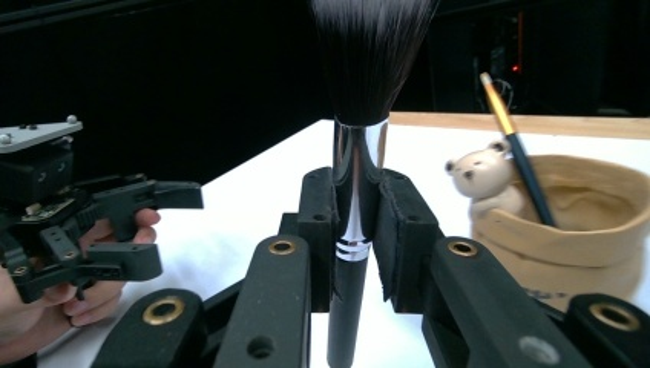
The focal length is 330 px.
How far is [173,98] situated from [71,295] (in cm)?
89.3

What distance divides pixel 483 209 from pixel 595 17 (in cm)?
153.5

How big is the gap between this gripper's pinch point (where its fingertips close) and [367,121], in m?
0.038

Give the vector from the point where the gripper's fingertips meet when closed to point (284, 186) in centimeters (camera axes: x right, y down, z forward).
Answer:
(-6.1, -0.3, 32.8)

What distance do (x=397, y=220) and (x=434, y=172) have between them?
30.6 centimetres

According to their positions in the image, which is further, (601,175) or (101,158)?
(101,158)

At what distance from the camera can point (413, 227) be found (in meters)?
0.075

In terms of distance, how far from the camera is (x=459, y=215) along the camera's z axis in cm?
29.0

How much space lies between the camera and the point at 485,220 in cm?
17.0

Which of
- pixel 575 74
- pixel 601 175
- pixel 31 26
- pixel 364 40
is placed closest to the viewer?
pixel 364 40

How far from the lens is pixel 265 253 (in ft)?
0.222

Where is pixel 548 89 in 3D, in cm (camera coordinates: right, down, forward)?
(105.2, -44.2, 155.3)

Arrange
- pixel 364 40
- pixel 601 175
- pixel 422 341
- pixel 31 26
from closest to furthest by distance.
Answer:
pixel 364 40 < pixel 601 175 < pixel 422 341 < pixel 31 26

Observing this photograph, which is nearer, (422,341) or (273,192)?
(422,341)

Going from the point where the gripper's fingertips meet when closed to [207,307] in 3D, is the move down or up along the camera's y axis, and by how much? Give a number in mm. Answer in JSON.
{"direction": "down", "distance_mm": 17}

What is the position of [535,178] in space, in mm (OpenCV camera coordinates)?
(119, -3, 187)

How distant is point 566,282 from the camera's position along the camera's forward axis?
151 mm

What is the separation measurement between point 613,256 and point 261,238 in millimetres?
283

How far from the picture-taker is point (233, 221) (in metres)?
0.397

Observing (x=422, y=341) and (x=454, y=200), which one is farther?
(x=454, y=200)

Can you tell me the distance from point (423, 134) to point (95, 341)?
16.82 inches

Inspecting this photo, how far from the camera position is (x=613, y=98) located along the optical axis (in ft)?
4.576

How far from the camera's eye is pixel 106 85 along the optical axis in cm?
88.0

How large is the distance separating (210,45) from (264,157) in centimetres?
69.3

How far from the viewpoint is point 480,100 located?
1.568 meters

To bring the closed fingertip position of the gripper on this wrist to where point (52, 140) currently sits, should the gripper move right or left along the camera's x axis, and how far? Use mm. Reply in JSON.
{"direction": "left", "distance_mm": 211}

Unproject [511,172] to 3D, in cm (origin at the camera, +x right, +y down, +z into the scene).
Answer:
(9.2, -0.6, 16.3)
